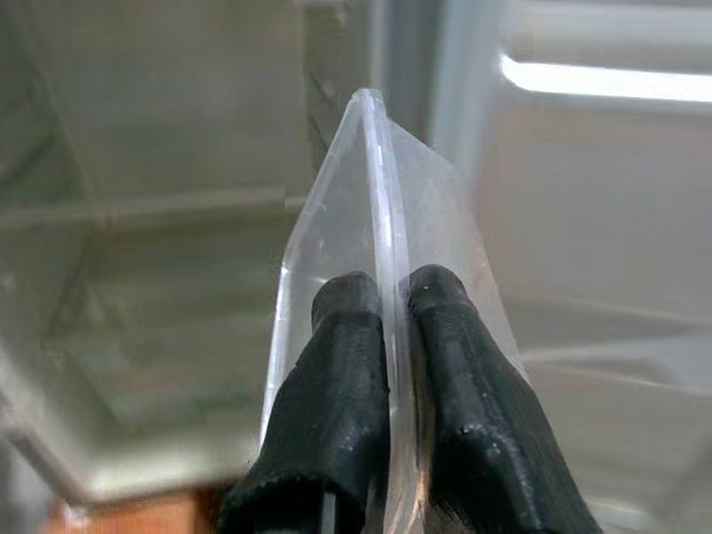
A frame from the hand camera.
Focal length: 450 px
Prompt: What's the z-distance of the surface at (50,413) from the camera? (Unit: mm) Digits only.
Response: 534

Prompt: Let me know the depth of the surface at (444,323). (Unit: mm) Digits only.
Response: 72

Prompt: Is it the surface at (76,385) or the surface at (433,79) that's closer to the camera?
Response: surface at (433,79)

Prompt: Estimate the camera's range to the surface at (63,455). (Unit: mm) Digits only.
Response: 558

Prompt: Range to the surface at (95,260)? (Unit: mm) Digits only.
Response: 642

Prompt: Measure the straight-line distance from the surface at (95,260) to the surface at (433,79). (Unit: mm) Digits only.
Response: 563

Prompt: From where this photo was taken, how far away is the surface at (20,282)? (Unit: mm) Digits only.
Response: 505

